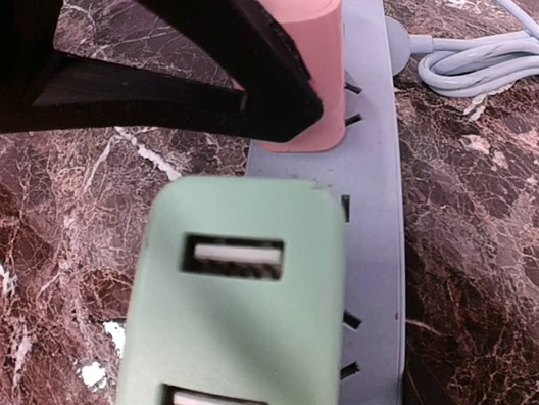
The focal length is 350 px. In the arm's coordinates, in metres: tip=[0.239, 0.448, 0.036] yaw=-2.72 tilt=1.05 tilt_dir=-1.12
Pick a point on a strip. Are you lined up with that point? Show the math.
Strip: at (375, 196)
Where the gripper would land, going straight down: (310, 354)
Error right in the image ≈ 0.019 m
Error up in the image ≈ 0.037 m
Image right, in the arm's axes = (cos(yaw), sin(yaw)) = (cos(-2.72), sin(-2.72)) = (-0.912, -0.409)
Image up, in the arm's axes = (-sin(yaw), cos(yaw)) = (0.409, -0.912)
Move = error right · image right + error up · image up = 0.019 · (-0.912, -0.409) + 0.037 · (0.409, -0.912) = (-0.002, -0.042) m
Goal = tip + move = (0.239, 0.448) + (-0.002, -0.042) = (0.237, 0.406) m
Distance to move = √((-0.002)² + (-0.042)²) = 0.042 m
Lined up (within 0.02 m)? 0.042 ≥ 0.02, so no
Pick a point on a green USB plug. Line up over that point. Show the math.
Green USB plug: at (238, 309)
Where the gripper would land, going straight down: (310, 354)
Error right in the image ≈ -0.008 m
Error up in the image ≈ 0.000 m
Image right, in the arm's axes = (cos(yaw), sin(yaw)) = (cos(-2.72), sin(-2.72)) = (-0.912, -0.409)
Image up, in the arm's axes = (-sin(yaw), cos(yaw)) = (0.409, -0.912)
Move = error right · image right + error up · image up = -0.008 · (-0.912, -0.409) + 0.000 · (0.409, -0.912) = (0.007, 0.003) m
Goal = tip + move = (0.239, 0.448) + (0.007, 0.003) = (0.246, 0.451) m
Distance to move = √(0.007² + 0.003²) = 0.008 m
Lined up before moving (within 0.02 m)? 0.008 < 0.02, so yes
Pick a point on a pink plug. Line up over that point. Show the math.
Pink plug: at (299, 34)
Where the gripper would land, going straight down: (310, 354)
Error right in the image ≈ 0.001 m
Error up in the image ≈ 0.047 m
Image right, in the arm's axes = (cos(yaw), sin(yaw)) = (cos(-2.72), sin(-2.72)) = (-0.912, -0.409)
Image up, in the arm's axes = (-sin(yaw), cos(yaw)) = (0.409, -0.912)
Move = error right · image right + error up · image up = 0.001 · (-0.912, -0.409) + 0.047 · (0.409, -0.912) = (0.018, -0.043) m
Goal = tip + move = (0.239, 0.448) + (0.018, -0.043) = (0.257, 0.405) m
Distance to move = √(0.018² + (-0.043)²) = 0.047 m
Lined up before moving (within 0.02 m)? 0.047 ≥ 0.02, so no
